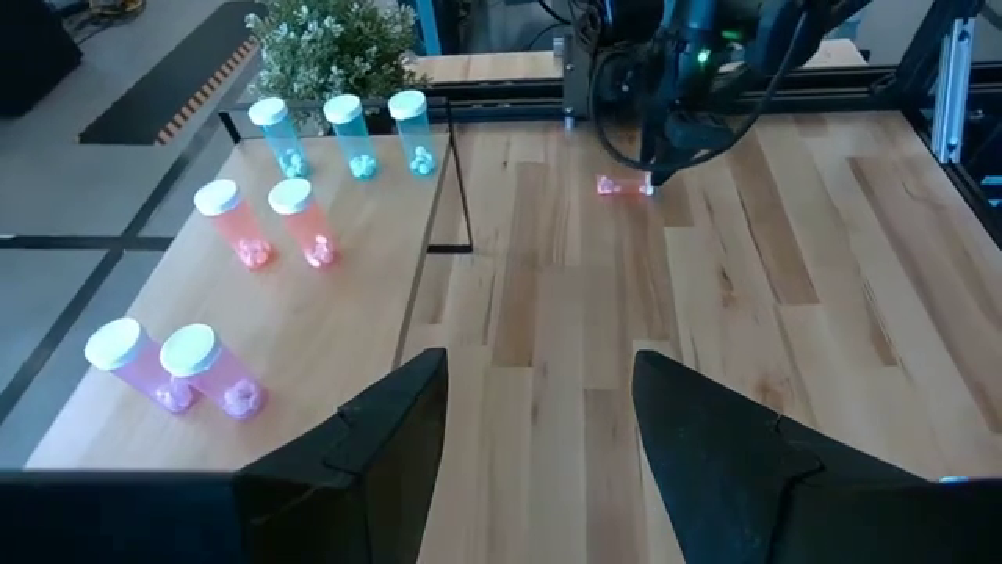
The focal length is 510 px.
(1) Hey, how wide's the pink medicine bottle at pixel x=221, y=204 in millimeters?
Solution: 23
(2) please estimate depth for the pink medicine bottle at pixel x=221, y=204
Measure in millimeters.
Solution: 315
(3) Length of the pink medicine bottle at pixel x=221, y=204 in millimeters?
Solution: 65
